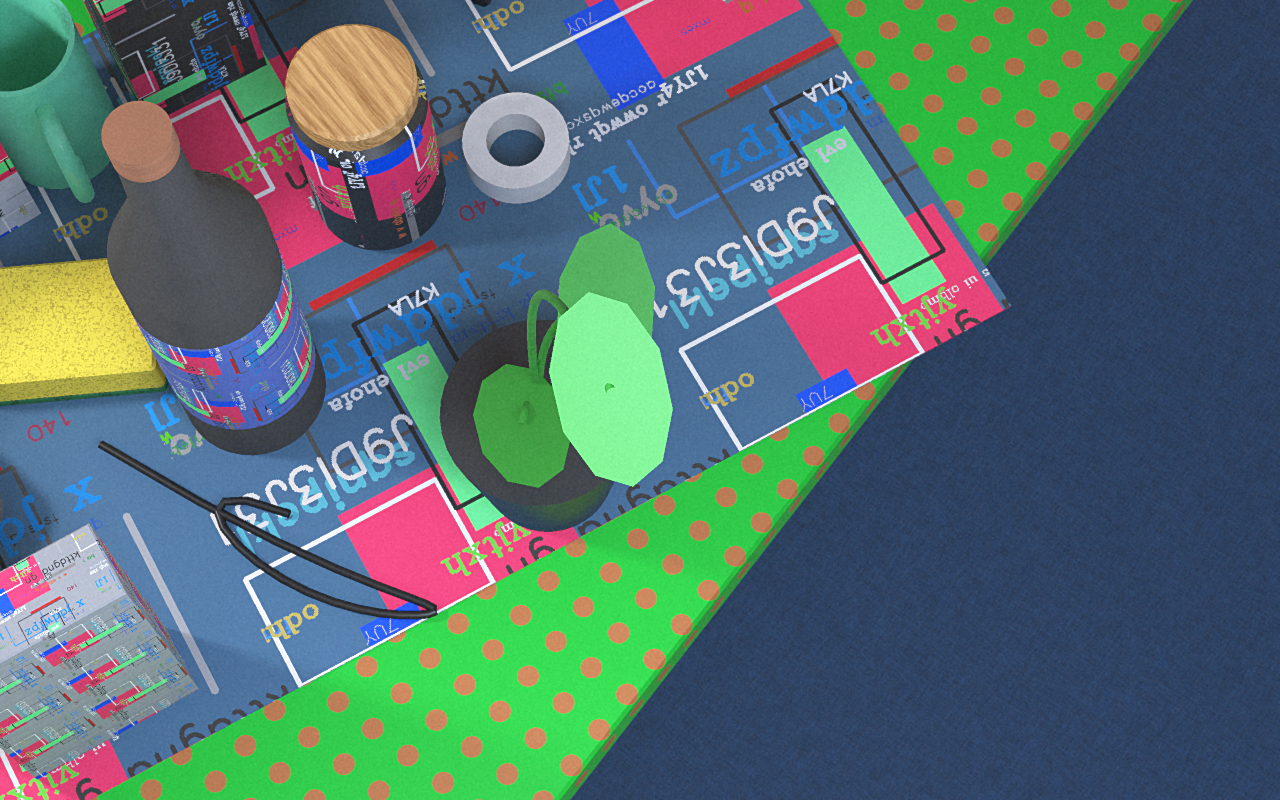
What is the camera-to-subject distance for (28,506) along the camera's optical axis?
131.8cm

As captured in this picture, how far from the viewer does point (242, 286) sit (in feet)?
3.777

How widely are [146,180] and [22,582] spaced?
194 millimetres

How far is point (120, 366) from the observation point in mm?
1308

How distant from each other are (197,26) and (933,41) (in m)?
0.404

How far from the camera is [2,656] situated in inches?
43.62

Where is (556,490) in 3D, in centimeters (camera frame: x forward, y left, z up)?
(122.2, 4.1, -4.4)

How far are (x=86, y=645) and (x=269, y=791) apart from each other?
159 mm

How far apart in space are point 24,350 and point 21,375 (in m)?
0.014

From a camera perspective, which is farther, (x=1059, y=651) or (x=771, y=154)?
(x=1059, y=651)

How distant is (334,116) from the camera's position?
1.244 metres

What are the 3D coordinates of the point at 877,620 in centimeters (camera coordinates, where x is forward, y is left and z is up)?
(215.9, -20.4, -18.9)

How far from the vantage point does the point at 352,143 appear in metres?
1.244

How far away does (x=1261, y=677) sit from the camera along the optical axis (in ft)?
7.002

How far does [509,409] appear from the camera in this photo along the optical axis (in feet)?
3.871

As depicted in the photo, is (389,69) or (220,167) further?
(220,167)

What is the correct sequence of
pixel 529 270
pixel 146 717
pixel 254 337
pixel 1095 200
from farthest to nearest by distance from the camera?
1. pixel 1095 200
2. pixel 529 270
3. pixel 146 717
4. pixel 254 337
